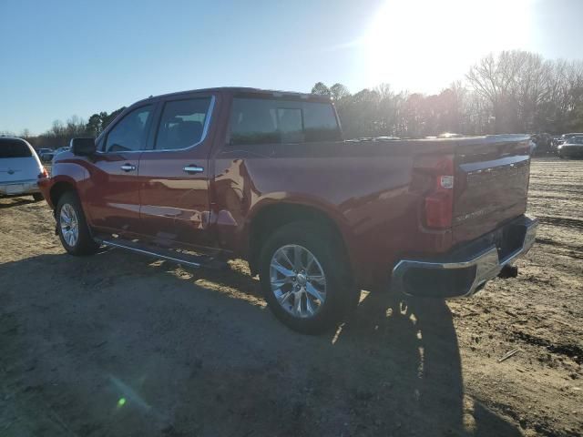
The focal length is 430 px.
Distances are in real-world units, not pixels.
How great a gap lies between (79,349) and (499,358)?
10.6ft

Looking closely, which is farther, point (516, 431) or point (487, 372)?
point (487, 372)

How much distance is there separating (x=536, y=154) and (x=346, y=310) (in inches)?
1480

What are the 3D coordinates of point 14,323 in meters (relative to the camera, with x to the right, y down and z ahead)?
(-2.52, 0.96, 3.87)

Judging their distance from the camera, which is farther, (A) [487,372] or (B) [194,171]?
(B) [194,171]

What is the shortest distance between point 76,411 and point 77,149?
3520 millimetres

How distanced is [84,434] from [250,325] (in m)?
1.60

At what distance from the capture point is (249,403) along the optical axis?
265 centimetres

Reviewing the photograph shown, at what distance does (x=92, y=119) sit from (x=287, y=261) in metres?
83.3

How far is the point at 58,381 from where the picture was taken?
9.68 ft

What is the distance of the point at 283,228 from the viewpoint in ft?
11.6

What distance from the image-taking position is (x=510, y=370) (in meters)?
2.95

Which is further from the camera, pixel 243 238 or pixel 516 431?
pixel 243 238

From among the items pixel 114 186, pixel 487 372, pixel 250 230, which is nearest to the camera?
pixel 487 372

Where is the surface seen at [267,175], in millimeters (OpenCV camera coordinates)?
(-199, -356, 3512)

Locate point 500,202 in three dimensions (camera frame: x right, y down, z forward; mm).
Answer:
(1631, -124, 3328)

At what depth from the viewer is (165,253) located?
14.6ft

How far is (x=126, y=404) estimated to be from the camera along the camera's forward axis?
2674 millimetres

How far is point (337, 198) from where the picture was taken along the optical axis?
311 centimetres

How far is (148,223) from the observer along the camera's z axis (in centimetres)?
472

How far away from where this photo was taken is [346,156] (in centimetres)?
306

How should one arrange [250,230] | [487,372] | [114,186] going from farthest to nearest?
1. [114,186]
2. [250,230]
3. [487,372]

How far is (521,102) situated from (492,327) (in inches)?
2665
